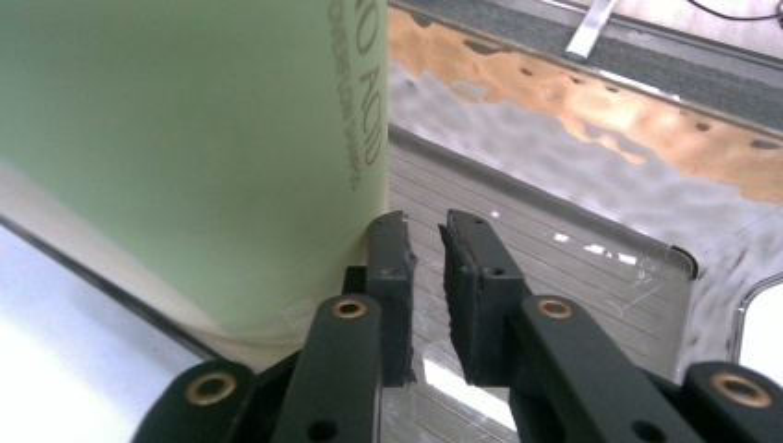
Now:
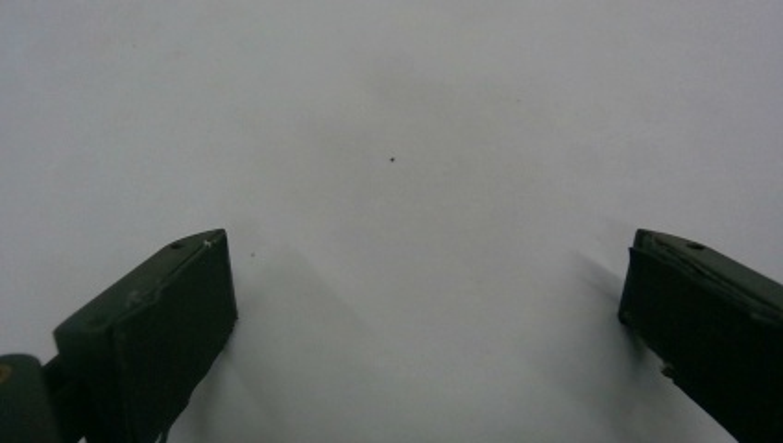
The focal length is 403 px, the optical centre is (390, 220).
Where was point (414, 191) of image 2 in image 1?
out of view
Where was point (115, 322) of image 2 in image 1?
on the gripper
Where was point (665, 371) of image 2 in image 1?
on the gripper
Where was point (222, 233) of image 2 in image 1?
on the gripper
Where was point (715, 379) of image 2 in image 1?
on the gripper
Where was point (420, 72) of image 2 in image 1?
out of view
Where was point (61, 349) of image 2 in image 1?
on the gripper
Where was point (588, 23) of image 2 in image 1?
out of view
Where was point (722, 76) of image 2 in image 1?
out of view
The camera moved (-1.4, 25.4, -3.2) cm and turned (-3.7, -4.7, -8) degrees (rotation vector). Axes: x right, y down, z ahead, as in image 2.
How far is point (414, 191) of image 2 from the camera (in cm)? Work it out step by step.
In image 1: out of view, so can't triangulate
Depth by eye ≈ 11.1 cm
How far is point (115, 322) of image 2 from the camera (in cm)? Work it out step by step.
In image 1: it moves with the camera, so can't triangulate
Depth by eye ≈ 5.4 cm
